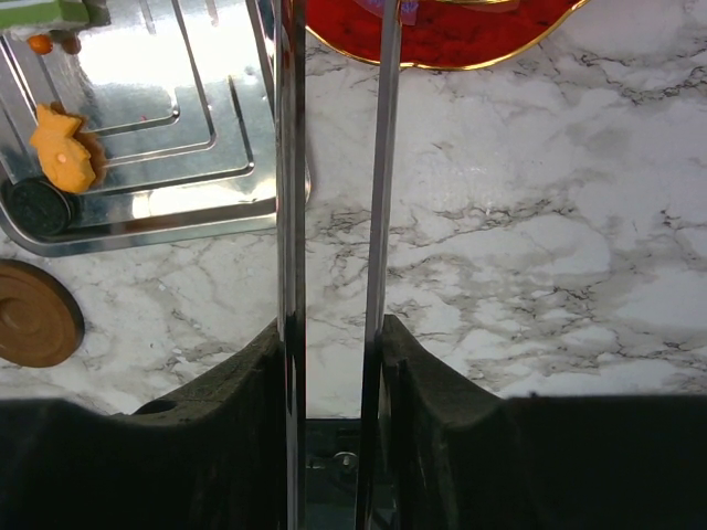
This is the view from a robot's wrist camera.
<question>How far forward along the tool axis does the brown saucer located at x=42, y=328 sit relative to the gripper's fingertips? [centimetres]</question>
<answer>13.1</answer>
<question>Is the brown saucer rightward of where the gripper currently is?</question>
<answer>No.</answer>
